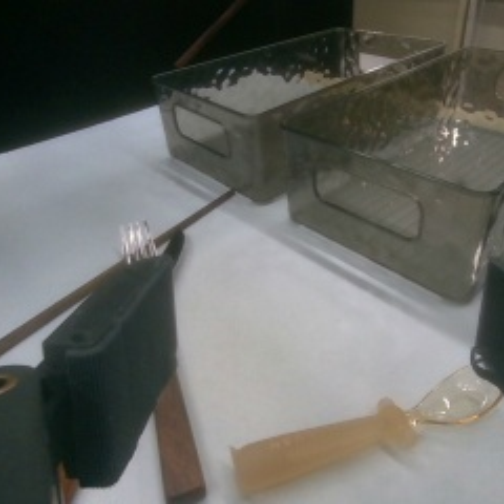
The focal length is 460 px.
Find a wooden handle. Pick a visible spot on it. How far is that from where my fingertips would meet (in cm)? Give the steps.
Where the fingertips would meet: at (321, 278), depth: about 11.2 cm
Wooden handle: at (284, 456), depth: about 18.7 cm
Forward = object depth - fingertip depth = 18.7 - 11.2 = 7.5 cm
Right of the fingertips: about -0.9 cm
Down from the fingertips: about 7.8 cm
Total distance = sqrt(forward^2 + right^2 + down^2) = sqrt(7.5^2 + (-0.9)^2 + 7.8^2) = 10.9 cm
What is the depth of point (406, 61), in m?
0.423
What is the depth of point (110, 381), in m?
0.068
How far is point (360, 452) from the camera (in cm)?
20.0
